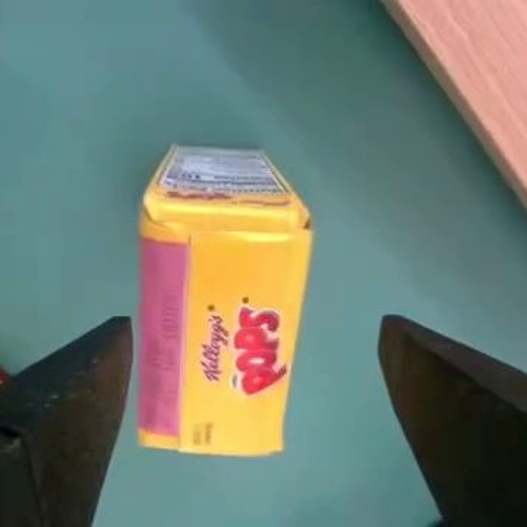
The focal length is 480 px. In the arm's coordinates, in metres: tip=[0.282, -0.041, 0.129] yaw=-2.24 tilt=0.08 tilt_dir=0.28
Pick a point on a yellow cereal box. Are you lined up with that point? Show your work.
Yellow cereal box: at (227, 236)
Going straight down, the gripper lands at: (267, 325)
Offset right in the picture ≈ -0.010 m
Offset up in the picture ≈ 0.023 m
Picture right, in the arm's axes = (cos(yaw), sin(yaw)) = (cos(-2.24), sin(-2.24)) = (-0.620, -0.784)
Picture up, in the arm's axes = (-sin(yaw), cos(yaw)) = (0.784, -0.620)
Move = offset right × picture right + offset up × picture up = -0.010 × (-0.620, -0.784) + 0.023 × (0.784, -0.620) = (0.024, -0.006) m
Goal = tip + move = (0.282, -0.041) + (0.024, -0.006) = (0.306, -0.047) m
Distance to move = √(0.024² + (-0.006)²) = 0.025 m
Lined up (within 0.02 m)? 0.025 ≥ 0.02, so no
